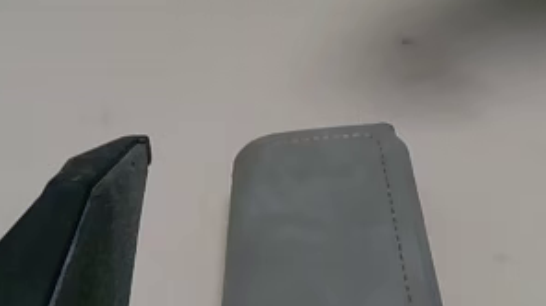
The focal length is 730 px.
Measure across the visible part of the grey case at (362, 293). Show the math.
Actual size ≈ 5.7 cm
Opposite edges: (223, 282), (439, 299)
Size in pixels = √((439 − 223)² + (299 − 282)²) = 217 px
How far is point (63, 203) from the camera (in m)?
0.093
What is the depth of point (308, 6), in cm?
37.2
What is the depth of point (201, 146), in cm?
28.7
